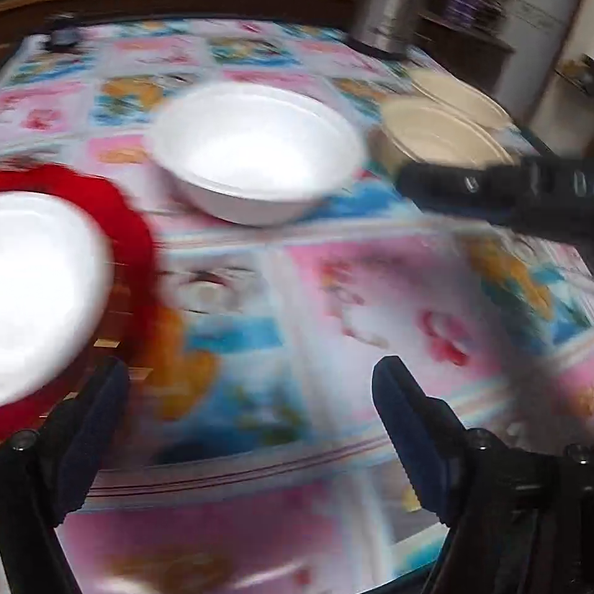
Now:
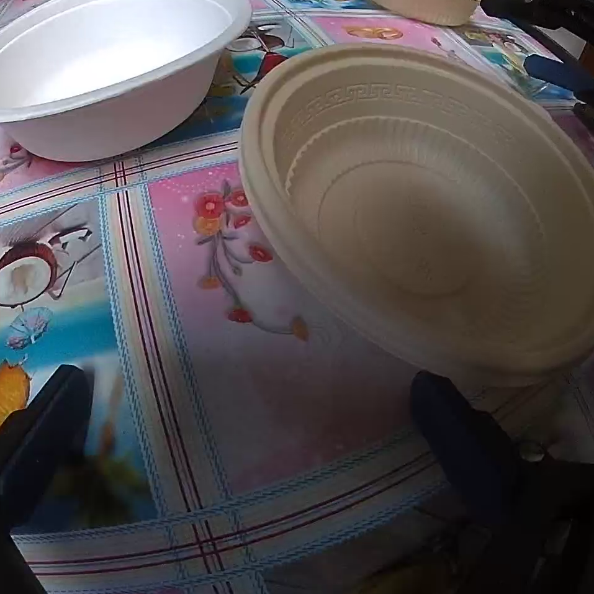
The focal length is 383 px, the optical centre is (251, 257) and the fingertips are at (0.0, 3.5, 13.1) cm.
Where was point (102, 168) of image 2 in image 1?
[252, 231]
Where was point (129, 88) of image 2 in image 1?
[292, 197]
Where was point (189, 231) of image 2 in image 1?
[320, 283]
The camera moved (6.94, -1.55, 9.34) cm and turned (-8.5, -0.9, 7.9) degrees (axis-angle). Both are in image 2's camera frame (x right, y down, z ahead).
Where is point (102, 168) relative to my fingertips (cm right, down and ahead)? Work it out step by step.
Same point in image 1: (252, 231)
Lens distortion: too large to triangulate
Depth by eye ≈ 16.5 cm
Right of the camera ≈ -7.0 cm
Down from the camera ≈ -4.1 cm
Offset = (right, down, depth) − fingertips = (-7.0, -4.1, 16.5) − (0.0, 3.5, 13.1) = (-7.0, -7.6, 3.4) cm
Would the fingertips close on that exact spot? no
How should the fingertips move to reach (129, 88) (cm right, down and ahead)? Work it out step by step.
Same point in image 1: (292, 197)
Lens distortion: too large to triangulate
Depth by eye ≈ 11.1 cm
Right of the camera ≈ -4.0 cm
Down from the camera ≈ -5.5 cm
Offset = (right, down, depth) − fingertips = (-4.0, -5.5, 11.1) − (0.0, 3.5, 13.1) = (-4.0, -9.0, -2.0) cm
Would the fingertips close on that exact spot? no
